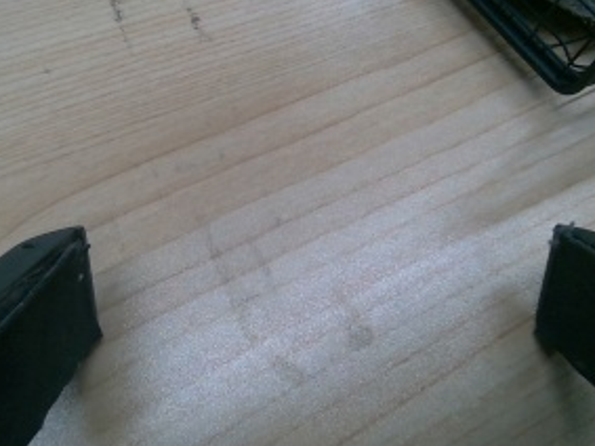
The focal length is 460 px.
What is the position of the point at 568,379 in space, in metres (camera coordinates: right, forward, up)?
(0.054, 0.095, -0.031)

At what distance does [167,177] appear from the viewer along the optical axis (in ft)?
0.363

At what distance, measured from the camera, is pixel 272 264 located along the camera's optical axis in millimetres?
102

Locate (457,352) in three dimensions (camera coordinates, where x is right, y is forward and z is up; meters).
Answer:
(0.033, 0.096, -0.027)

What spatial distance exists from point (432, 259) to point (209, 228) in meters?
0.051

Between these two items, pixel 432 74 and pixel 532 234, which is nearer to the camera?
pixel 532 234

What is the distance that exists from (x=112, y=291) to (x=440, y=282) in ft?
0.236

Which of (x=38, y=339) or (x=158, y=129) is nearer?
(x=38, y=339)

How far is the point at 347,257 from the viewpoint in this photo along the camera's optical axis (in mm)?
104

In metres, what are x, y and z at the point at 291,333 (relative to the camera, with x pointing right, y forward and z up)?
(-0.001, 0.096, -0.023)

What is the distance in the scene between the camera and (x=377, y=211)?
0.110 metres

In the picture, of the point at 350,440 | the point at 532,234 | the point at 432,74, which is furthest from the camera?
the point at 432,74

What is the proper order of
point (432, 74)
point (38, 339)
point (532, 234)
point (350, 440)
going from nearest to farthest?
point (38, 339), point (350, 440), point (532, 234), point (432, 74)

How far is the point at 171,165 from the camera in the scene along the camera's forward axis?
11.2 centimetres

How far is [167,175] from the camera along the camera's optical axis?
11.1cm

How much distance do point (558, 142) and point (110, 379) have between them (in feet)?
0.398

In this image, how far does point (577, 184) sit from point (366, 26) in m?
0.072

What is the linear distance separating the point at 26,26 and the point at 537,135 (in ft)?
0.487

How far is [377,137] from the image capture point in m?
0.119

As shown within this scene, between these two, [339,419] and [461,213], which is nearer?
[339,419]

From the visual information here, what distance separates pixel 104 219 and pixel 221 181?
29 mm

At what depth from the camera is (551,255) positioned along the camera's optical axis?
0.084m

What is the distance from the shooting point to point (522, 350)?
97 mm
